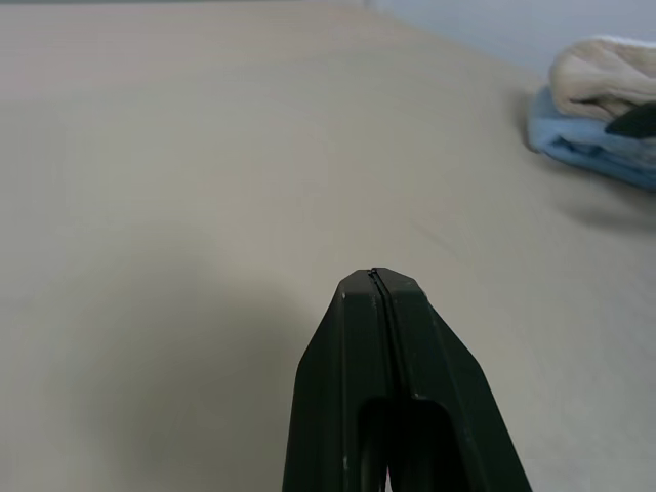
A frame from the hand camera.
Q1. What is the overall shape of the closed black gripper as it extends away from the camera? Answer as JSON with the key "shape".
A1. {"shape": "tapered, narrowing toward the tip"}

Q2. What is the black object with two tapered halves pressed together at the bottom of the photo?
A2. It is the robot's or hand-held gripper, with its jaws closed.

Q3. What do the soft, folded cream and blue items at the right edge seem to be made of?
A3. They seem to be made of fabric, like towels or cloths.

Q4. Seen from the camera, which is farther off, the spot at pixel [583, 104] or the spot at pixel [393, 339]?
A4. the spot at pixel [583, 104]

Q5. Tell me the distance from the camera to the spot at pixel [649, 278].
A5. around 9.5 in

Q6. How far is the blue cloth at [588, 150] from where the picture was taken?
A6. around 13.3 in

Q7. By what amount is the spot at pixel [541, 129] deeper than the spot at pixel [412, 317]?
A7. around 11.1 in

